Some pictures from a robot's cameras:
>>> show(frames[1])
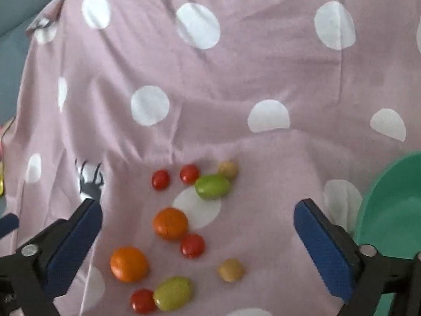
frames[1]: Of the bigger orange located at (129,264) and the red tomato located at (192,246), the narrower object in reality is the red tomato.
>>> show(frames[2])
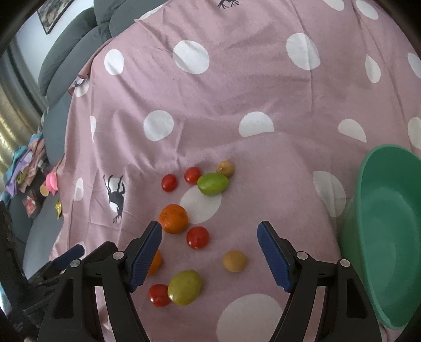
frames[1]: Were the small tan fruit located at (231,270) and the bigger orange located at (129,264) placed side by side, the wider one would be the bigger orange.
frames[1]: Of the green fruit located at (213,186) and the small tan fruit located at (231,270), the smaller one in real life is the small tan fruit.
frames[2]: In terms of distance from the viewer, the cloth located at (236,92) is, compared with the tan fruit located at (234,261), farther.
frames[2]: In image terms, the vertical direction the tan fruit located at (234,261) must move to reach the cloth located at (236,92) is up.
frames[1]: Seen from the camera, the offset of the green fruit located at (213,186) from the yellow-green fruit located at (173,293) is 4 cm right, 9 cm up and 9 cm forward.
